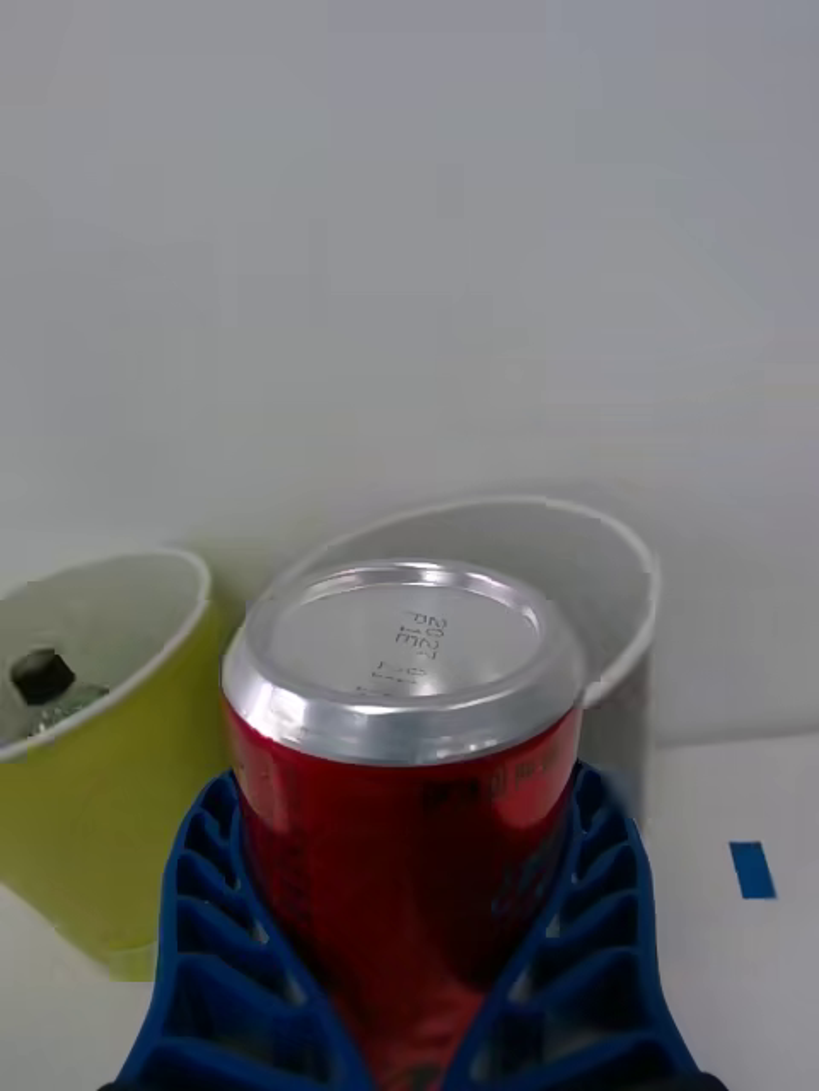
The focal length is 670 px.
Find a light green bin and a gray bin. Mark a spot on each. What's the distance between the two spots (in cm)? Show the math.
Light green bin: at (103, 750), depth ≈ 33.7 cm
Gray bin: at (621, 573), depth ≈ 37.0 cm
Difference in the image plane ≈ 28.7 cm
Depth difference = 37.0 − 33.7 = 3.3 cm
Straight-line distance = √(difference in the image plane² + depth difference²) = √(28.7² + 3.3²) = 28.9 cm
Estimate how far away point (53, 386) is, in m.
0.417
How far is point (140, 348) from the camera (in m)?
0.399
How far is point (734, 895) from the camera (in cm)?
40.2
